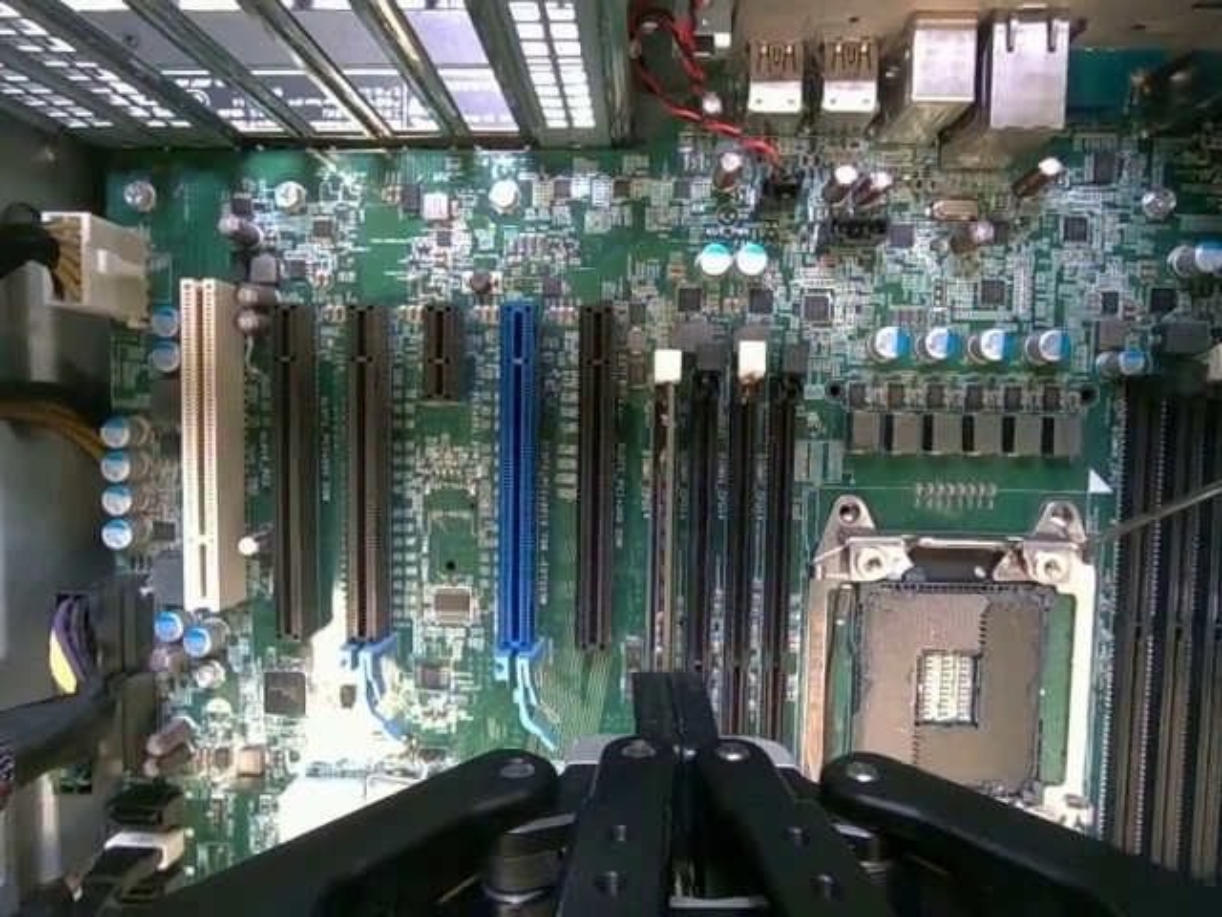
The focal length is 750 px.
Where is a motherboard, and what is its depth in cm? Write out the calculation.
Position in the image: (520, 430)
Edge pixels: (122, 516), (1122, 478)
Span in the image = √((1122 − 122)² + (516 − 478)²) = 1001 px
Actual span ≈ 27.0 cm
Depth = focal length × actual span ÷ span in the image = 750 × 27.0 ÷ 1001 = 20.2 cm
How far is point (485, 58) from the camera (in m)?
0.155
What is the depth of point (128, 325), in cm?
20.4
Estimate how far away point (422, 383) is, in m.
0.200
